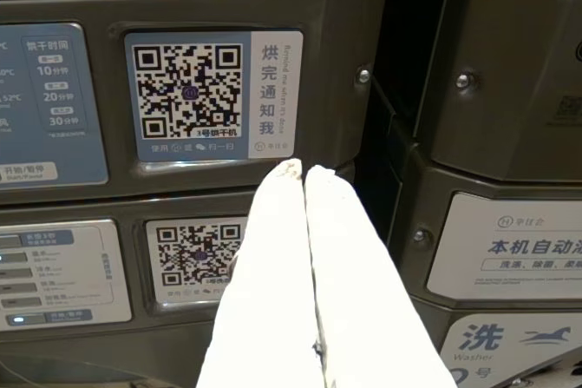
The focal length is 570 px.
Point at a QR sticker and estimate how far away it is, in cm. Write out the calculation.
Location: (186, 73)
Edge pixels: (136, 92), (242, 89)
Size in pixels = √((242 − 136)² + (92 − 89)²) = 106 px
Real size ≈ 6.2 cm
Depth = focal length × real size ÷ size in pixels = 570 × 6.2 ÷ 106 = 33.3 cm
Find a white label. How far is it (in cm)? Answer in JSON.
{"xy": [526, 248], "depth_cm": 44.0}
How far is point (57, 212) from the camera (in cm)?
37.6
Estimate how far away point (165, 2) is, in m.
0.298
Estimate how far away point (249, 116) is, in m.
0.352
